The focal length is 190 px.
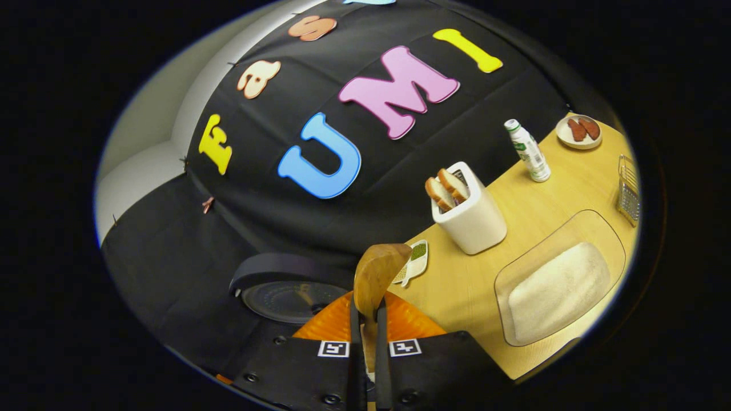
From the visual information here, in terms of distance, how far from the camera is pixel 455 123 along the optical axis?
0.52 metres

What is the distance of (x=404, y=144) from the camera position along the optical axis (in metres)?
0.59

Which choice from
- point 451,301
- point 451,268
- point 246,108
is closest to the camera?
point 451,301

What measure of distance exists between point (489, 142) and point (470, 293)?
1.899 feet

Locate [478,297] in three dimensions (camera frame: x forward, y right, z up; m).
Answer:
(0.290, 0.238, -0.210)

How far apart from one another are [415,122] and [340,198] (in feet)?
1.41

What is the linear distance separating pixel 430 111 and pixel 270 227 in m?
0.82

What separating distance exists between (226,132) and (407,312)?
100.4 cm

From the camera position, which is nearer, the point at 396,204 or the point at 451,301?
the point at 451,301

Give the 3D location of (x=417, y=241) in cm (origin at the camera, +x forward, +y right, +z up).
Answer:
(63.0, 18.6, -13.0)

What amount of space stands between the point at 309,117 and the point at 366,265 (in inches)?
26.77

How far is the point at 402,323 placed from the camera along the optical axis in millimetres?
83

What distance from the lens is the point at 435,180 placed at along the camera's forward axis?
0.42 metres

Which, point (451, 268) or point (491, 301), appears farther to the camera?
point (451, 268)

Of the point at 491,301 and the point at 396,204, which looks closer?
the point at 491,301

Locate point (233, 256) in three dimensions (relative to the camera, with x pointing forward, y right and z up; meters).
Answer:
(0.703, -0.657, -0.262)

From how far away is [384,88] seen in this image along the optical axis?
1.652ft

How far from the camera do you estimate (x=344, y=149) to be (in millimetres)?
624

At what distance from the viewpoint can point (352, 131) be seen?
59.4cm

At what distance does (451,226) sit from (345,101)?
57.4cm

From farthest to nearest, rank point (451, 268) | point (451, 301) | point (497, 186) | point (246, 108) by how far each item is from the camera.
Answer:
point (246, 108) → point (497, 186) → point (451, 268) → point (451, 301)

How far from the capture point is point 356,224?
73.9 cm

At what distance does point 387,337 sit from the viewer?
0.07 meters
